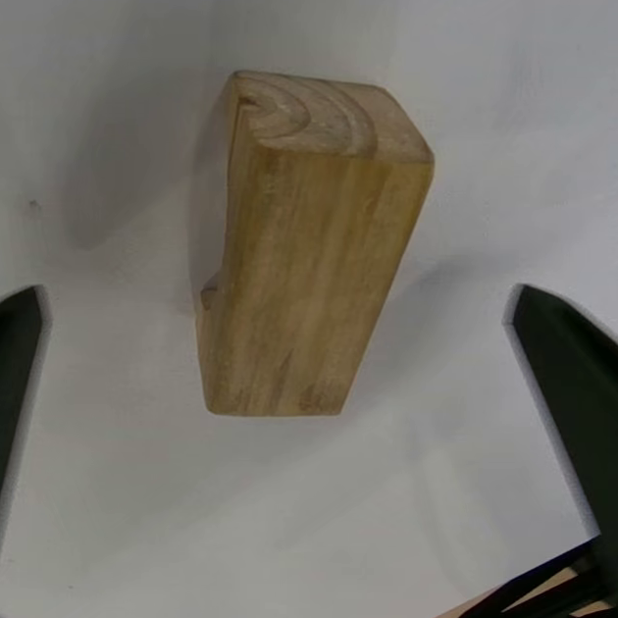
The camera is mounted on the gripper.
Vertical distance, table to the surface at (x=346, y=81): 0.0 in
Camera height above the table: 4.5 in
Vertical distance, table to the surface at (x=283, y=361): 1.2 in
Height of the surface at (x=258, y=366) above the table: 1.2 in
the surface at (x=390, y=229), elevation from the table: 1.2 in
